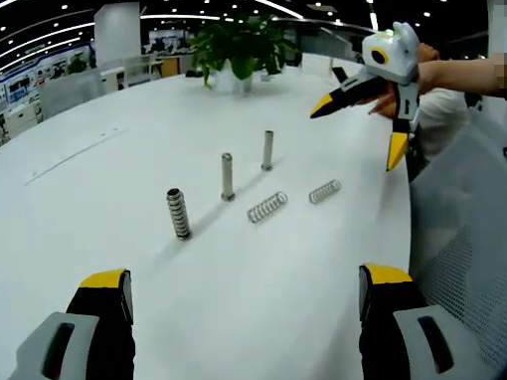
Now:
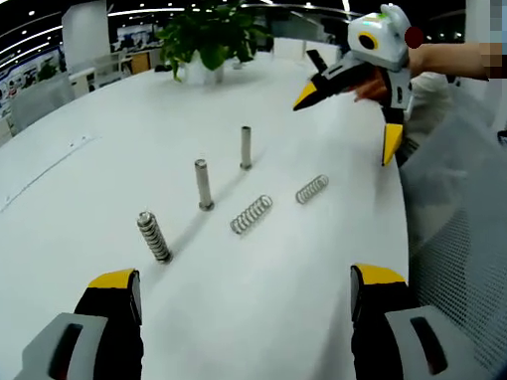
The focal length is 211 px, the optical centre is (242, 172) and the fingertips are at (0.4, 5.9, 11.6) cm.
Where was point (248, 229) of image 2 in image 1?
[263, 220]
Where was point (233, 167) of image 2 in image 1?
[254, 167]
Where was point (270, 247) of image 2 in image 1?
[282, 237]
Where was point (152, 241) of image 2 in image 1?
[177, 216]
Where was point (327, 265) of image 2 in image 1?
[336, 262]
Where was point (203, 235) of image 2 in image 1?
[222, 221]
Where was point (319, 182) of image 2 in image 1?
[332, 187]
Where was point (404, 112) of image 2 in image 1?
[410, 123]
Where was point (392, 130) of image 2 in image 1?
[397, 138]
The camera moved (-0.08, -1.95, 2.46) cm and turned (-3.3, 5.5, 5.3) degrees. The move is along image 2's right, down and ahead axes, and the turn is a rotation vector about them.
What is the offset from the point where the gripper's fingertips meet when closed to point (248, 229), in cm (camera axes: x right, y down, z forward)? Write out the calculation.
In image 1: (263, 220)
Lens distortion: small
Without the rotation = (263, 220) rotated by (3.3, -5.5, -5.3) degrees = (246, 206)
Shift in y = 206 - 229 = -23 px
Pixels from centre = 206 - 172 = 34 px
Depth = (focal length * move down - pixels from centre * move ahead) / shift = (211 * (-1.95) - 34 * 2.46) / (-23) = (-411.45 - 83.64) / (-23) = -495.09 / (-23) = 21.5 cm
Right of the camera = (x - centre x) * depth / focal length = (248 - 242) * 21.5 / 211 = 0.6 cm
Down from the camera = (y - centre y) * depth / focal length = (229 - 172) * 21.5 / 211 = 5.8 cm
Offset = (right, down, depth) - fingertips = (0.6, 5.8, 21.5) - (0.4, 5.9, 11.6) = (0.2, -0.1, 9.9) cm
Between the fingers? no
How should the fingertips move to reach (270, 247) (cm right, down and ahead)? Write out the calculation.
In image 1: (282, 237)
Lens distortion: small
Without the rotation = (282, 237) rotated by (3.3, -5.5, -5.3) degrees = (266, 220)
Shift in y = 220 - 247 = -27 px
Pixels from centre = 220 - 172 = 48 px
Depth = (focal length * move down - pixels from centre * move ahead) / shift = (211 * (-1.95) - 48 * 2.46) / (-27) = (-411.45 - 118.08) / (-27) = -529.53 / (-27) = 19.6 cm
Right of the camera ≈ 2.8 cm
Down from the camera ≈ 7.2 cm
Offset = (right, down, depth) - fingertips = (2.8, 7.2, 19.6) - (0.4, 5.9, 11.6) = (2.4, 1.3, 8.0) cm
Between the fingers? no
